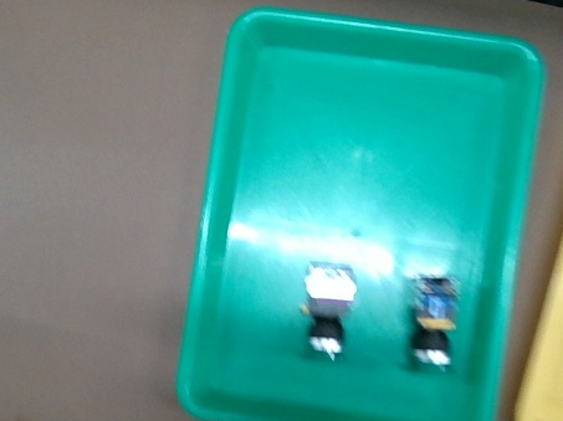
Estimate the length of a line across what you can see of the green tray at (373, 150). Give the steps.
True size ≈ 24.9 cm
Opposite edges: (204, 207), (517, 253)
Apparent size = √((517 - 204)² + (253 - 207)²) = 316 px
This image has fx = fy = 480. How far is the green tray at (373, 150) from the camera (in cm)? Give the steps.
Depth = focal length · true size / apparent size = 480 · 24.9 / 316 = 37.8 cm
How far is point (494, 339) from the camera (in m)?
0.38
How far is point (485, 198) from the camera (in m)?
0.40
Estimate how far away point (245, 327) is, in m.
0.41
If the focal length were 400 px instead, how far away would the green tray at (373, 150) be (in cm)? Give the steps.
Depth = focal length · true size / apparent size = 400 · 24.9 / 316 = 31.5 cm
